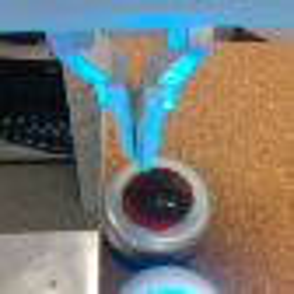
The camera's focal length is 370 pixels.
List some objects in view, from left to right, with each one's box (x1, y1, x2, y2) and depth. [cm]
black keyboard: [0, 60, 74, 154]; 154.8 cm
gray metal frame: [63, 66, 102, 210]; 113.3 cm
silver round jar: [102, 158, 210, 262]; 20.6 cm

